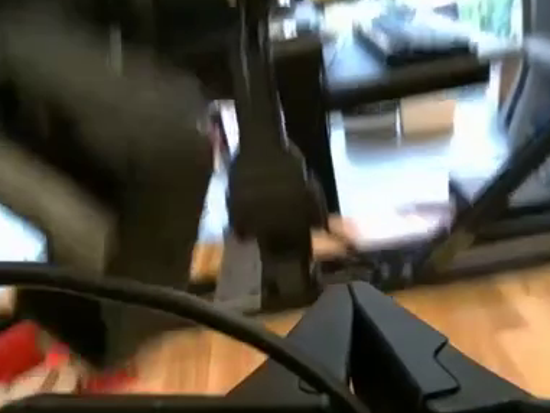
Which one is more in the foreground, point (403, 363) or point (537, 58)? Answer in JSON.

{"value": "point (403, 363)"}

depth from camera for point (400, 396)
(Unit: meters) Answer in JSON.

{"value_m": 0.061}

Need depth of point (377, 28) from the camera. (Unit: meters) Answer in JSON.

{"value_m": 0.981}

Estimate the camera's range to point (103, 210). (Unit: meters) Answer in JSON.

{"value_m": 0.081}

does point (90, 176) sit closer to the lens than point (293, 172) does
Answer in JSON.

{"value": true}

